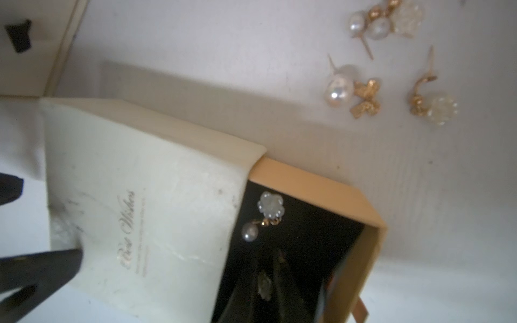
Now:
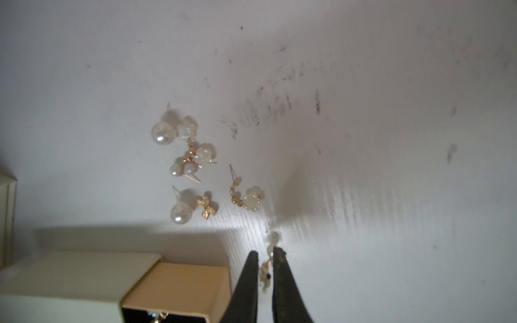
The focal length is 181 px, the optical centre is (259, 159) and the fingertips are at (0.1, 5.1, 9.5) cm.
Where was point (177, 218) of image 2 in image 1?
[333, 94]
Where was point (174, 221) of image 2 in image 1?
[326, 98]
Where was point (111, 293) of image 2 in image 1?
[234, 156]
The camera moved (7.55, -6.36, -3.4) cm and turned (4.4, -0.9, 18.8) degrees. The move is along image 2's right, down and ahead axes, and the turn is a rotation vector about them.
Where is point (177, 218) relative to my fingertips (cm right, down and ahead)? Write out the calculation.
Same point in image 1: (333, 94)
Lens distortion: small
Corrected for the turn = (333, 94) rotated by (-4.4, 0.9, -18.8) degrees = (312, 89)
Shift in x = 312 − 177 = 135 px
Pixels from centre = 312 − 259 = 53 px
Depth = (focal length × move right − pixels from centre × move ahead) ÷ shift = (181 × 7.55 − 53 × (-3.4)) ÷ 135 = (1366.55 − (-180.2)) ÷ 135 = 1546.75 ÷ 135 = 11.5 cm
Right of the camera ≈ -5.2 cm
Down from the camera ≈ 3.5 cm
Offset = (right, down, depth) − fingertips = (-5.2, 3.5, 11.5) − (0.1, 5.1, 9.5) = (-5.3, -1.6, 2.0) cm
Between the fingers? no
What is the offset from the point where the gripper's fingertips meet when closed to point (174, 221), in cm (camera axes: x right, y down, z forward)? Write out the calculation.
Same point in image 1: (326, 98)
Lens distortion: small
Corrected for the turn = (326, 98) rotated by (-4.4, 0.9, -18.8) degrees = (307, 94)
Shift in x = 307 − 174 = 133 px
Pixels from centre = 307 − 259 = 48 px
Depth = (focal length × move right − pixels from centre × move ahead) ÷ shift = (181 × 7.55 − 48 × (-3.4)) ÷ 133 = (1366.55 − (-163.2)) ÷ 133 = 1529.75 ÷ 133 = 11.5 cm
Right of the camera ≈ -5.4 cm
Down from the camera ≈ 3.7 cm
Offset = (right, down, depth) − fingertips = (-5.4, 3.7, 11.5) − (0.1, 5.1, 9.5) = (-5.5, -1.4, 2.0) cm
Between the fingers? no
